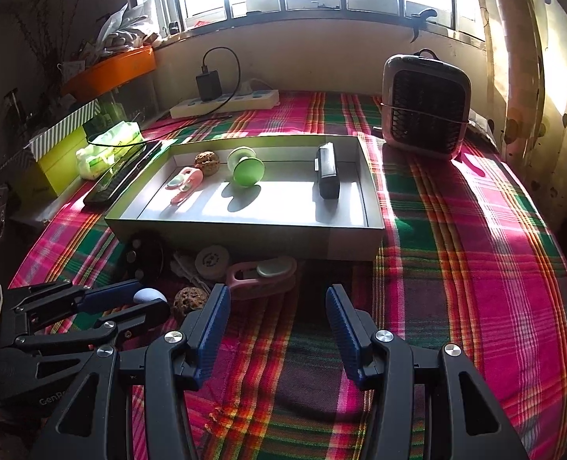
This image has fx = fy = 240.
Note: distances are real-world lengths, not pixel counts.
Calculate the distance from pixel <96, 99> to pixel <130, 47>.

15.2 centimetres

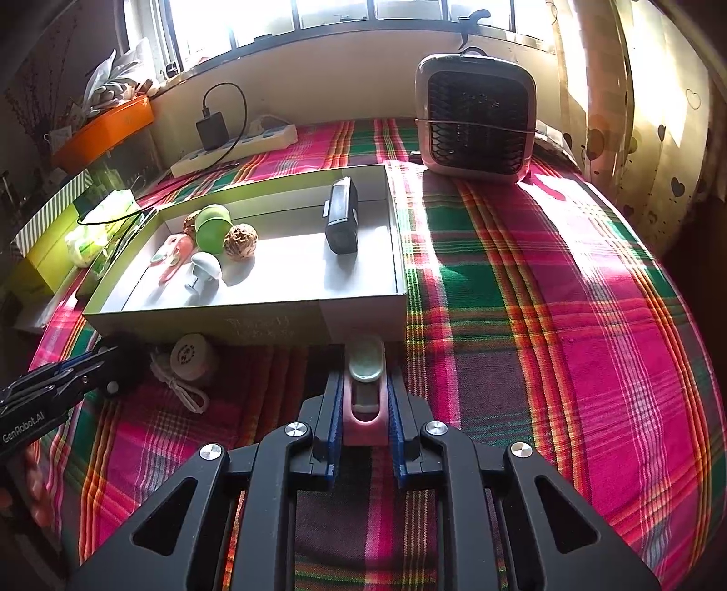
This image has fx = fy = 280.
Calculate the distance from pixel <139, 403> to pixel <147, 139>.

64.1 centimetres

